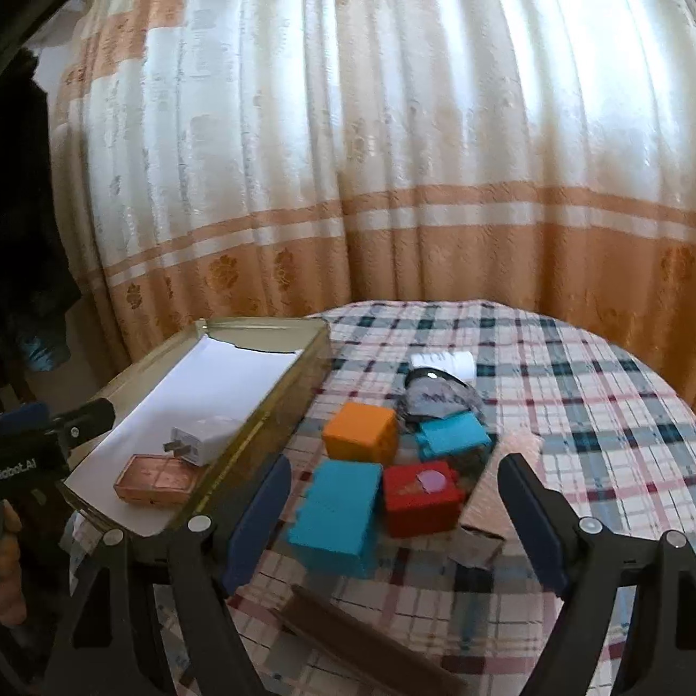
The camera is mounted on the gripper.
<question>A gripper starting at the camera moves straight at a fixed speed. Which of the brown strip or the red block at (422, 498) takes more time to reach?</question>
<answer>The red block</answer>
<question>Sorting items by how far they are from the camera, farthest first, does the brown strip come after the red block at (422, 498)?</question>
<answer>Yes</answer>
<question>Suppose a light puff of air blows the small teal block at (451, 437) slightly toward the camera's right. Do the small teal block at (451, 437) and the large teal block at (336, 514) end up further apart or closer together?</question>
<answer>Further apart</answer>
<question>Taking image rows numbered from the bottom, is the row of the brown strip minus the row of the small teal block at (451, 437) negative or positive?</question>
<answer>Negative</answer>
